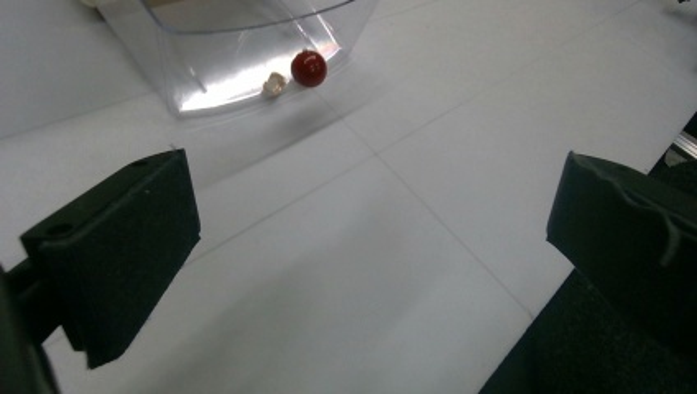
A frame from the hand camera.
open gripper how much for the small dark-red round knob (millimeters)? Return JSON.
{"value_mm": 16}
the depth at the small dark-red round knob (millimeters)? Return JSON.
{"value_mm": 168}
